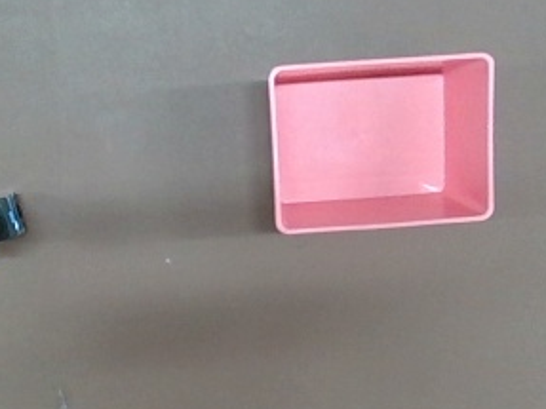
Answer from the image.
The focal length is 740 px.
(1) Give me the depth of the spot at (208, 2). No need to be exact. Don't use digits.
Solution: fifty-three centimetres
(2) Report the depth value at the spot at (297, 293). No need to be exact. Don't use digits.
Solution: fifty-seven centimetres
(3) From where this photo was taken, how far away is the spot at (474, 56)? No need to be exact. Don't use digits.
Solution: forty-nine centimetres
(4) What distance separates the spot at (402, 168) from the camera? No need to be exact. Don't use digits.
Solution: fifty-seven centimetres
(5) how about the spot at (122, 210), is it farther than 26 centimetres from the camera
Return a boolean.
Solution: true
